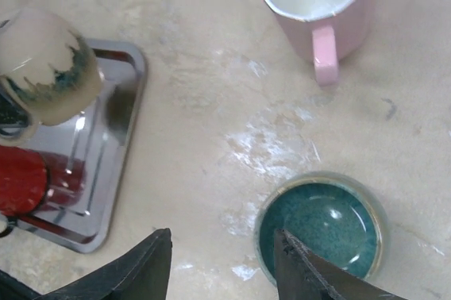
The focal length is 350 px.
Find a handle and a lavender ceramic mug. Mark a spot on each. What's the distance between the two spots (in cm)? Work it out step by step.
Handle: at (325, 59), depth ≈ 23.5 cm
Lavender ceramic mug: at (325, 24), depth ≈ 23.1 cm
Offset in the image plane ≈ 2.2 cm
Depth offset = 23.5 - 23.1 = 0.4 cm
Straight-line distance = √(offset in the image plane² + depth offset²) = √(2.2² + 0.4²) = 2.2 cm
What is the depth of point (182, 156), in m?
0.385
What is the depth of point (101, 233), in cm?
41.4
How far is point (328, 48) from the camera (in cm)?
23.5
